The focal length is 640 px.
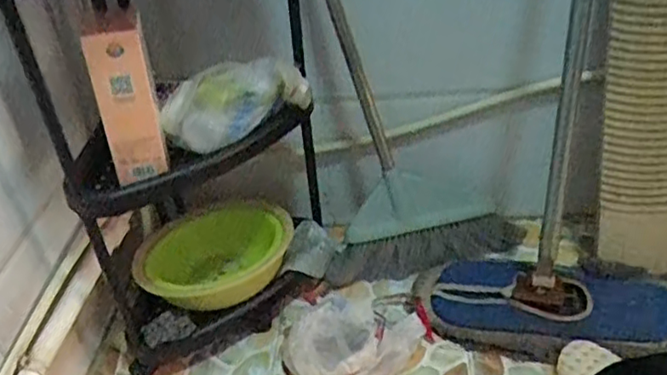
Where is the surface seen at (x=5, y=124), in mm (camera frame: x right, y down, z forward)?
(-403, -78, 791)

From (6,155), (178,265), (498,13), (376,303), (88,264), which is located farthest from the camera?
(178,265)

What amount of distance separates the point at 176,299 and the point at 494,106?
537 mm

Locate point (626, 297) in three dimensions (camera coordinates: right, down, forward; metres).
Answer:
(0.416, 0.155, 0.915)

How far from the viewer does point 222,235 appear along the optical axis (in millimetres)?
1058

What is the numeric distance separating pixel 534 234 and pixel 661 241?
18.5 cm

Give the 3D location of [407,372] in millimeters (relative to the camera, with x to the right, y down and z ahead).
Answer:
(105, 265, 922)

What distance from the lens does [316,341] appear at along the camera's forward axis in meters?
0.91

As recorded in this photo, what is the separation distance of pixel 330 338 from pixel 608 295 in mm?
400

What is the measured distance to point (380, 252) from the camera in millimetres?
1045

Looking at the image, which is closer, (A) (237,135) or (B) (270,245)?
(A) (237,135)

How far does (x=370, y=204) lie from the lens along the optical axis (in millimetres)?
1061

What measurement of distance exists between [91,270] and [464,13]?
0.61 m

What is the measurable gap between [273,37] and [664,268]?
0.70 m

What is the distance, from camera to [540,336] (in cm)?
91.4

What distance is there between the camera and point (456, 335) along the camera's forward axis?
94.8 cm

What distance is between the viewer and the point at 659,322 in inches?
35.84

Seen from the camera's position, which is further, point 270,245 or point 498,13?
point 270,245

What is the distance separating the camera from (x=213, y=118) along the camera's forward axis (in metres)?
0.78

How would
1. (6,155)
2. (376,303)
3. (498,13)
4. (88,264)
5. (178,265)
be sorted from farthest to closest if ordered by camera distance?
(178,265) > (376,303) > (88,264) > (6,155) > (498,13)

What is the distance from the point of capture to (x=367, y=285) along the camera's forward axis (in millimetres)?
1050

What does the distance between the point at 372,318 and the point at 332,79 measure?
35.1 centimetres

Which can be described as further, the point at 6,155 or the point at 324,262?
the point at 324,262
